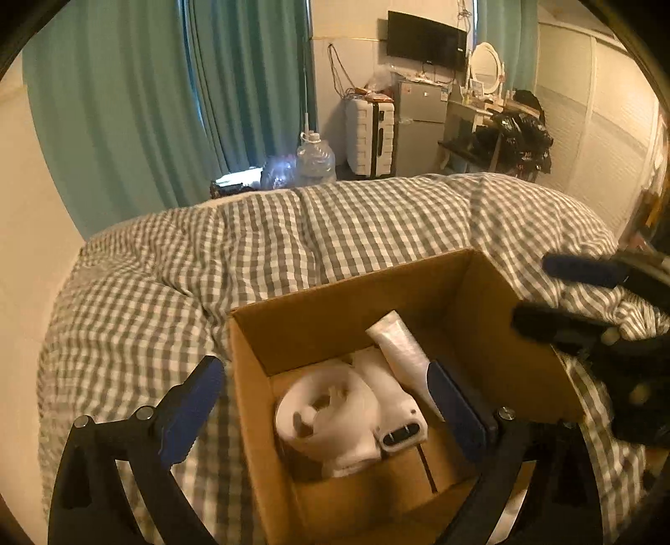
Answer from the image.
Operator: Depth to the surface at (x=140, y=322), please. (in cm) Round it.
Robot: roughly 23 centimetres
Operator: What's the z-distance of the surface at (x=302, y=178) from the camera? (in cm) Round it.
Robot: roughly 153 centimetres
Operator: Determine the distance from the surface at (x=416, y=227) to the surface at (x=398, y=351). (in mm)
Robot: roughly 200 millimetres
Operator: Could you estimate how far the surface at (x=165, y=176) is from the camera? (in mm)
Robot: roughly 1099 millimetres
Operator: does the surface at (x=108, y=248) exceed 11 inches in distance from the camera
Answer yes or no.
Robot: yes
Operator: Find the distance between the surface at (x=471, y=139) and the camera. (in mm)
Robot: roughly 1306 millimetres
